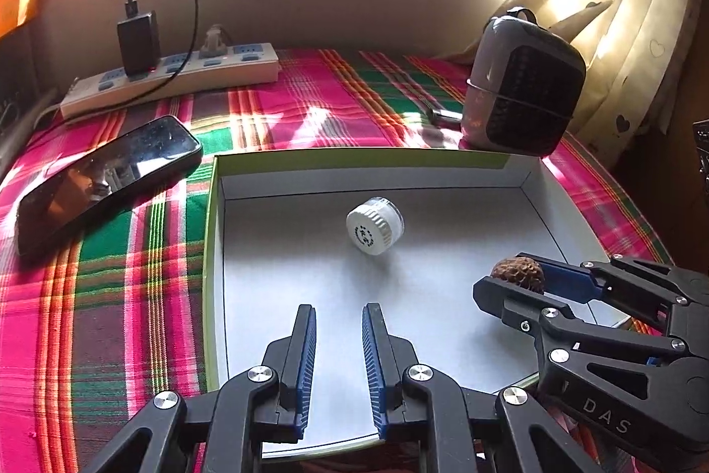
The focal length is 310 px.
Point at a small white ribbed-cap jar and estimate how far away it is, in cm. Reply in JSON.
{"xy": [376, 226], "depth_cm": 15.2}
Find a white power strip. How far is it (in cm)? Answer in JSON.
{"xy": [172, 81], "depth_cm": 25.7}
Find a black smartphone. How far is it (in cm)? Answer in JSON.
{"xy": [106, 184], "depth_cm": 16.8}
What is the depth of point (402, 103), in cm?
30.7
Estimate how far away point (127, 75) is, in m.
0.25
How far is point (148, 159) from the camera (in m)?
0.19
